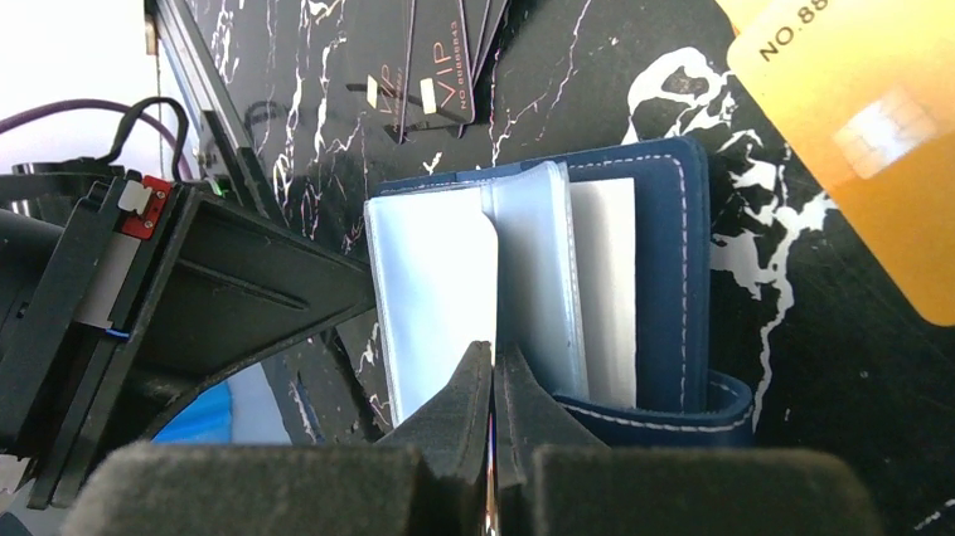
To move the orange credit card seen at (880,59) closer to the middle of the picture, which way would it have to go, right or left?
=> left
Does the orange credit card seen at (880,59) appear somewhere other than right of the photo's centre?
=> no
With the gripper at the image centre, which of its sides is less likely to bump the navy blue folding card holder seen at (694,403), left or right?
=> left
